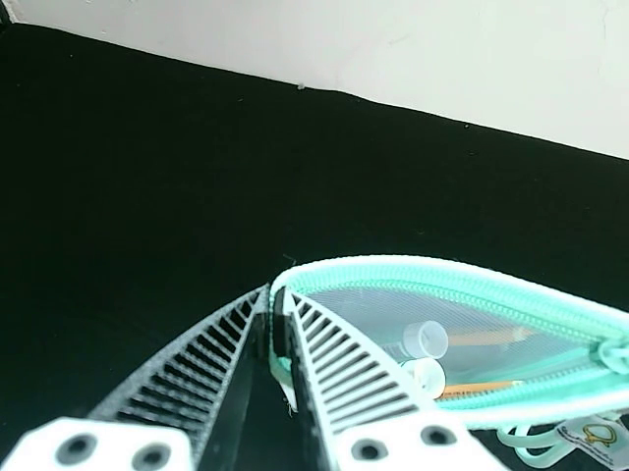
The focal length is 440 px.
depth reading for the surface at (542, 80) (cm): 50
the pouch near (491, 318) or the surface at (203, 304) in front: pouch near (491, 318)
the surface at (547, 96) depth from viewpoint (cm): 51
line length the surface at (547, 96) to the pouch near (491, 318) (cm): 43
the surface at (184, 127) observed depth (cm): 46
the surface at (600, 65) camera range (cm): 47
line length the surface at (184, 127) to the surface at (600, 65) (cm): 45
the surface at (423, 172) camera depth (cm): 47
